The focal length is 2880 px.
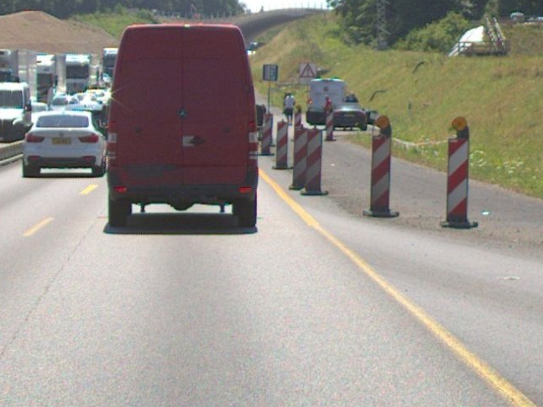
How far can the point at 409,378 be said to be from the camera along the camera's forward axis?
16.6 metres

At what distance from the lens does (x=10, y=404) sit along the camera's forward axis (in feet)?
48.8

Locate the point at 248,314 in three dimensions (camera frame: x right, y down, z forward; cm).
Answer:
(-16, 81, 2109)

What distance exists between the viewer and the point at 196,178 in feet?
117

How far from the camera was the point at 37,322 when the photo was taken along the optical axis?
20.1 meters

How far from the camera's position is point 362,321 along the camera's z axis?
20.5 m

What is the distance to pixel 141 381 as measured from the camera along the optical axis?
1610 centimetres

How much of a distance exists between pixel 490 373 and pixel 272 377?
4.29 ft

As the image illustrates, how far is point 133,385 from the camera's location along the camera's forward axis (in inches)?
625

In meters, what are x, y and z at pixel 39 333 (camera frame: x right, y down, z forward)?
(-1.57, 0.87, 19.34)

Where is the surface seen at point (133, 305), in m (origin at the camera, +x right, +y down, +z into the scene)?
(-1.07, 0.78, 22.10)

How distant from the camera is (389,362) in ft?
57.1

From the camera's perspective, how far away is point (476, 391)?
1570cm
